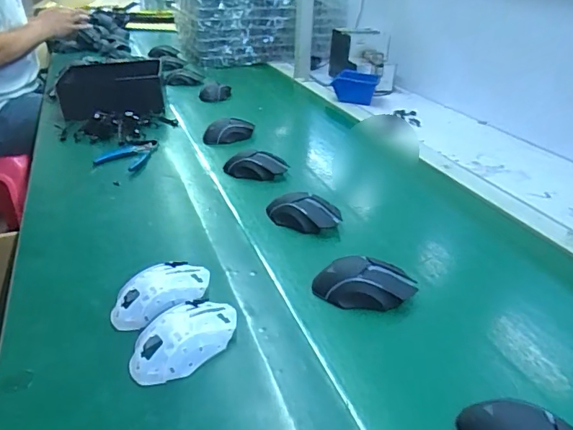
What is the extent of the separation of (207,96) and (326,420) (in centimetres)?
100.0

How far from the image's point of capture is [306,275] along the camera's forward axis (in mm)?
587

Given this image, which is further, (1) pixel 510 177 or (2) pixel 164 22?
(2) pixel 164 22

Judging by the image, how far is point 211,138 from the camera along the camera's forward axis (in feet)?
3.141

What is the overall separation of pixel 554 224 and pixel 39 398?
2.348 feet

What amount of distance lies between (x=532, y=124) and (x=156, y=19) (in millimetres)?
1676

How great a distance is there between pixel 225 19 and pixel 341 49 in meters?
0.395

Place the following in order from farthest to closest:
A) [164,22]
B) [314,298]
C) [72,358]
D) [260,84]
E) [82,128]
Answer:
[164,22]
[260,84]
[82,128]
[314,298]
[72,358]

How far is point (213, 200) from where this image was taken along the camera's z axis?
0.764 metres

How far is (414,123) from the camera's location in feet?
3.663

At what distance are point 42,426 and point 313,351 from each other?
0.834 ft

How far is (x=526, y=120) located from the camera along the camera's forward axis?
4.805 ft

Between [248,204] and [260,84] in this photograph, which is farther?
[260,84]

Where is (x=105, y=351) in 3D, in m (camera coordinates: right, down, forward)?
(-0.184, 0.139, 0.479)

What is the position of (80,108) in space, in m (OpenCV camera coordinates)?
(-0.469, -0.242, 1.070)

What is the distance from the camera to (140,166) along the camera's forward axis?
857 mm

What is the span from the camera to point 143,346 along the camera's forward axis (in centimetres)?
46.4

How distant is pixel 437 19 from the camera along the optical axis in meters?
1.369

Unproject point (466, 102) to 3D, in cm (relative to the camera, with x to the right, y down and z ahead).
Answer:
(57.2, -35.6, 149.5)

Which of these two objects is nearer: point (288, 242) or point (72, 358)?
point (72, 358)

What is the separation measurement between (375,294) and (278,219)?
208 mm

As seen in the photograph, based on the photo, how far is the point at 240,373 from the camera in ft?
1.496

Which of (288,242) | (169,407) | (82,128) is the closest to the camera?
(169,407)
